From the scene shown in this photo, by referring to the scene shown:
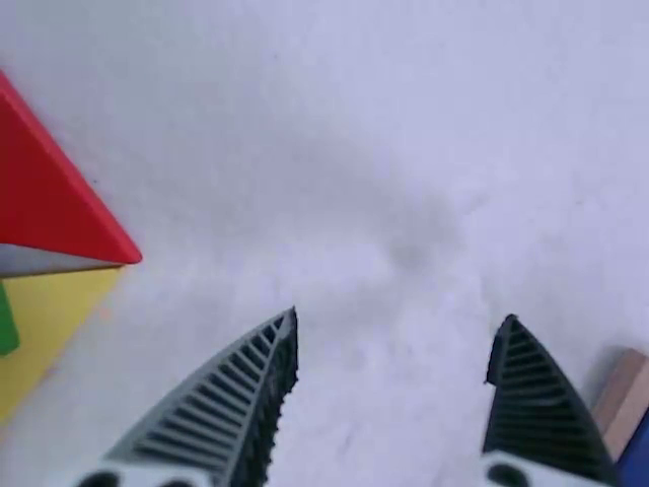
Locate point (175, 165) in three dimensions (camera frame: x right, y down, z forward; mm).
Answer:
(-45, -23, 138)

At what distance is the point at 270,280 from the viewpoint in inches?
5.75

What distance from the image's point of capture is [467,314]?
0.498 ft

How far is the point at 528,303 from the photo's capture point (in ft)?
0.50

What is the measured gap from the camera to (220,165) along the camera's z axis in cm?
13.9

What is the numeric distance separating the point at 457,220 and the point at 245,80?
7.8 centimetres

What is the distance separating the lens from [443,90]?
5.49 inches

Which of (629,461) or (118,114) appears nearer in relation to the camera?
(118,114)

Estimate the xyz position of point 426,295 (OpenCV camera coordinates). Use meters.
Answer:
(0.033, 0.017, 0.150)

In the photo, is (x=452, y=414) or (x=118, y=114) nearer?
(x=118, y=114)

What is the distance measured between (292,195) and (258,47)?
0.144 feet

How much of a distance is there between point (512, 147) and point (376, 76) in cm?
4.8

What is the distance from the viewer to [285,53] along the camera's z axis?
0.14 m

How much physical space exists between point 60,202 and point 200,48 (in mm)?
60

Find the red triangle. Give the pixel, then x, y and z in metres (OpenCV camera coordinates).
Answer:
(51, 194), at (-0.077, -0.014, 0.130)

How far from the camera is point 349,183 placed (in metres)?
0.14

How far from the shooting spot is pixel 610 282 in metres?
0.15
